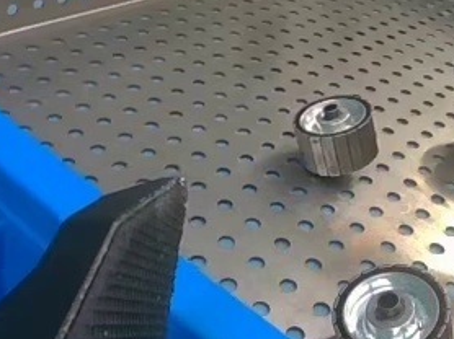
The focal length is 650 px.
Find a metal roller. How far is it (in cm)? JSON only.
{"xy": [394, 310], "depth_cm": 19.8}
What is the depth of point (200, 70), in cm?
34.6
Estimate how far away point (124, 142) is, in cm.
27.9
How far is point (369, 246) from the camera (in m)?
0.252
